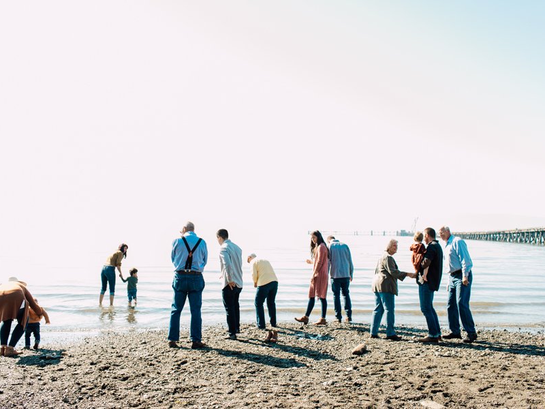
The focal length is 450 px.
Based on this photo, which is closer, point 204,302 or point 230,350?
point 230,350

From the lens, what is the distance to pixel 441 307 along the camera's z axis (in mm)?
15214

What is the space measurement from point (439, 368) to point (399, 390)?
129cm

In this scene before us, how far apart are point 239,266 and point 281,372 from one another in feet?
8.79

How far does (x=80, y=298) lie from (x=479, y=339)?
13.6 metres

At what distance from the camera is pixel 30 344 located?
9415 mm

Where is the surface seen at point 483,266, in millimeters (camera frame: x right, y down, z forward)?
(15574, 4632, 33752)

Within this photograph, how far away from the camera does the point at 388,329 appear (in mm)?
9192

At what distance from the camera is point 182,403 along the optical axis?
5676mm

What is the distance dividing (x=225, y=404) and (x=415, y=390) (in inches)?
99.6

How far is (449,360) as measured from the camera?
7.51 m

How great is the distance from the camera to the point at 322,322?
10895 millimetres

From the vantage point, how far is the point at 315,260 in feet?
34.7

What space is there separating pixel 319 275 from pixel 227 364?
12.5ft

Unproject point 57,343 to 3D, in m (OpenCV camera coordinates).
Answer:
(-4.61, 2.98, 9.52)

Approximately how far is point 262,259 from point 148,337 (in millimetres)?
2958

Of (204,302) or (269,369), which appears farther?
(204,302)

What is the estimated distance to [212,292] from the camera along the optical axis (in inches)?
734

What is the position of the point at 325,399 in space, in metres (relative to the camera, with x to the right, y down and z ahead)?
(0.68, 2.49, 5.77)

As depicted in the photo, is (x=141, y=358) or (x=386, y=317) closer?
(x=141, y=358)

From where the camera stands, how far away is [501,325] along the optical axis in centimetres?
1235

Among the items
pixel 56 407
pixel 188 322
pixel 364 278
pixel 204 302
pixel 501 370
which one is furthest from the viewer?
pixel 364 278

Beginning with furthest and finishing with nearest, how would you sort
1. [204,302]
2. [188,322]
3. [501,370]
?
[204,302] > [188,322] > [501,370]
